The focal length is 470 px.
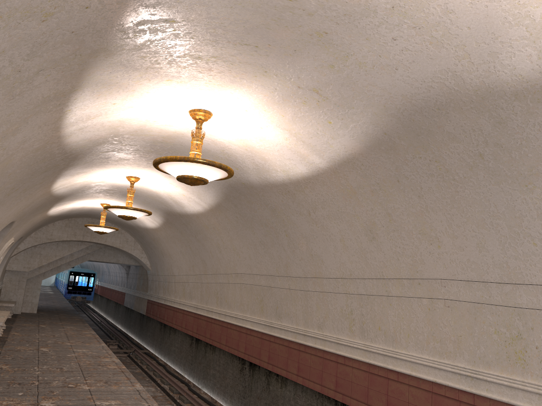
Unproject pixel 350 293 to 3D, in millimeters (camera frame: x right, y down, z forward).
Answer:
(1213, 1382, 7146)

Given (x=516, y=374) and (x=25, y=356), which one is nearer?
(x=516, y=374)

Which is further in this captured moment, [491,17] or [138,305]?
[138,305]

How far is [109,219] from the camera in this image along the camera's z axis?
1807 centimetres

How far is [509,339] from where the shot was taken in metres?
4.74

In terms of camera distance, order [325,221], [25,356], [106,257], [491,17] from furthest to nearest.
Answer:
[106,257], [25,356], [325,221], [491,17]

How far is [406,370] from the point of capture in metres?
5.98

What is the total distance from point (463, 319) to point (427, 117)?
2.36m

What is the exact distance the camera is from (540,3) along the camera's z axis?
3010 millimetres

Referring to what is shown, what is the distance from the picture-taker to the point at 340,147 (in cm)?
567

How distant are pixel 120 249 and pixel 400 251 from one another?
15420 mm

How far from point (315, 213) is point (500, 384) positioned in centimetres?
342

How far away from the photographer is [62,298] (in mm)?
30957

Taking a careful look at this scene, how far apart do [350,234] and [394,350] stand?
5.50 feet

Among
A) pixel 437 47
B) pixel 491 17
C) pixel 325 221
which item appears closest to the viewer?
pixel 491 17

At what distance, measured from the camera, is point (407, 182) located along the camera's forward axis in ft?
17.4

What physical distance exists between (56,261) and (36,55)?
59.9 ft

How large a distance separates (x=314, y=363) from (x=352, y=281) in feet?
5.99

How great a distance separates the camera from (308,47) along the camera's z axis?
415cm

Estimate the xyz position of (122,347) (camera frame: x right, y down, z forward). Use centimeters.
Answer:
(-616, 598, 1940)

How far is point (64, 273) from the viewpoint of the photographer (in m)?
40.6

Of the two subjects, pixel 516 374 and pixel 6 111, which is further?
pixel 516 374

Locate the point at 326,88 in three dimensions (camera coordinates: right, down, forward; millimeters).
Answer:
(564, -1162, 4737)
